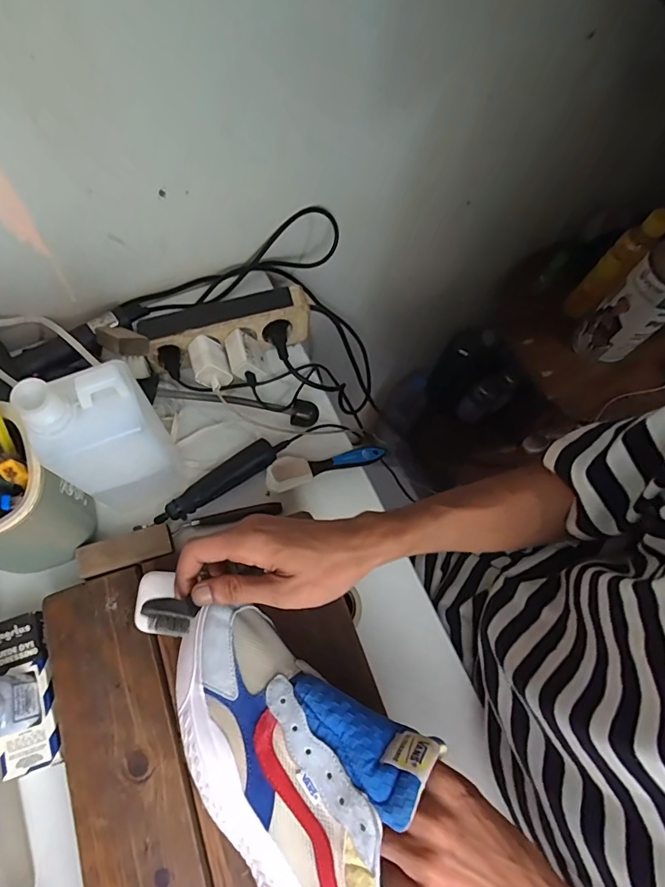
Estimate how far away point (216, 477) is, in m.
0.488
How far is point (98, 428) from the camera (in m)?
0.385
